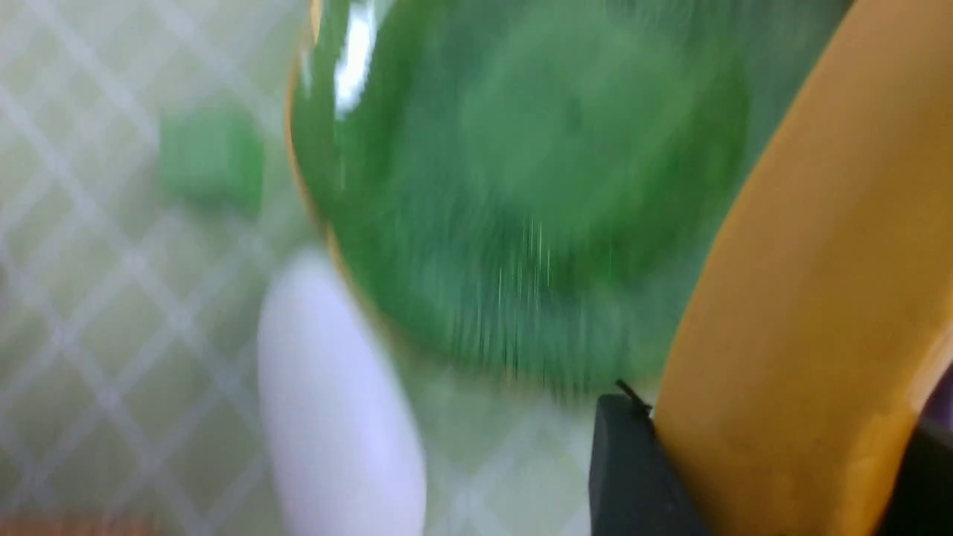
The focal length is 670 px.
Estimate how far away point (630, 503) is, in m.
0.080
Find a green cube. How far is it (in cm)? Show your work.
Location: (212, 159)
Endpoints: (159, 160), (264, 160)
Apparent size = 264 − 159 = 105 px
True size ≈ 4.5 cm
Distance = focal length × true size ÷ apparent size = 670 × 4.5 ÷ 105 = 28.7 cm
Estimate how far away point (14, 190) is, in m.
0.322
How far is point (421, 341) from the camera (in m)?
0.267
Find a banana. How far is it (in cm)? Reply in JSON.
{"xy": [804, 298], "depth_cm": 7.6}
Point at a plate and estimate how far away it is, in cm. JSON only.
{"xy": [521, 187], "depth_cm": 28.1}
